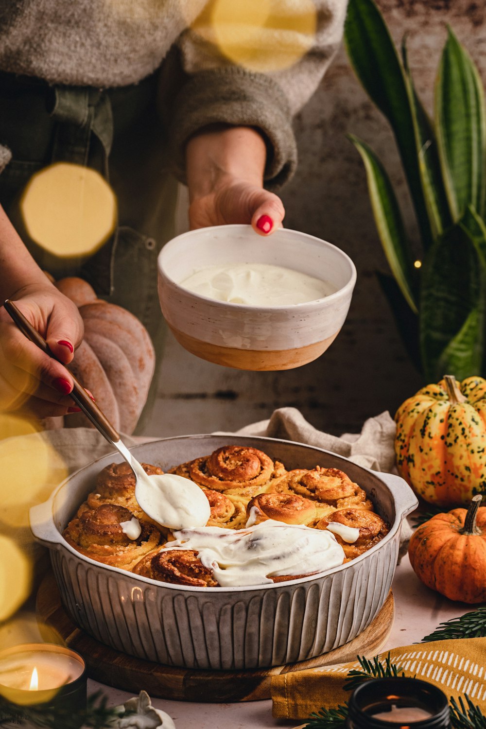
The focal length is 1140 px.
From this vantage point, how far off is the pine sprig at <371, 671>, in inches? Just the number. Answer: 31.5
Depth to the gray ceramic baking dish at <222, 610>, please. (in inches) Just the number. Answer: 32.0
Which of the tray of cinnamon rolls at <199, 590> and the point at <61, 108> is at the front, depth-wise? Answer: tray of cinnamon rolls at <199, 590>
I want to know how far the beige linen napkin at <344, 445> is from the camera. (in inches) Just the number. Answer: 43.5
